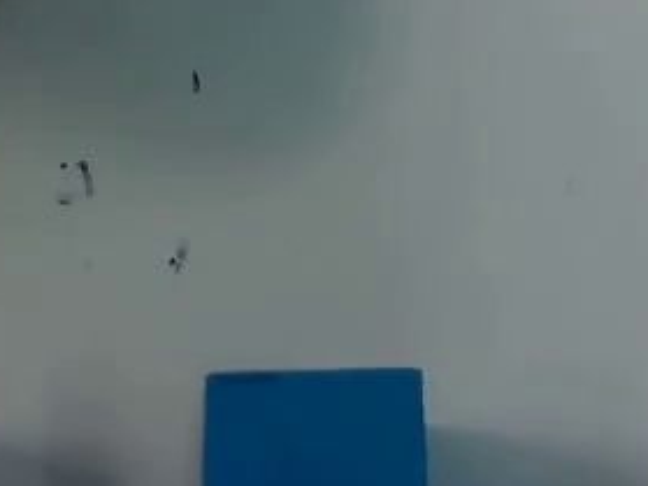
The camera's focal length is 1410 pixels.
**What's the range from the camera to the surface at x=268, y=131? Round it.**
It's 16in away.

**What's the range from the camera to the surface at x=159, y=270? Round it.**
It's 15in away.

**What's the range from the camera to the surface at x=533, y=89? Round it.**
It's 16in away.

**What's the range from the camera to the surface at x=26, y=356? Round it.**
It's 15in away.

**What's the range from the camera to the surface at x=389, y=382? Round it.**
It's 13in away.

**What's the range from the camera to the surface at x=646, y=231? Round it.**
It's 15in away.

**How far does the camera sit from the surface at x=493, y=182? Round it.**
Maybe 16in.

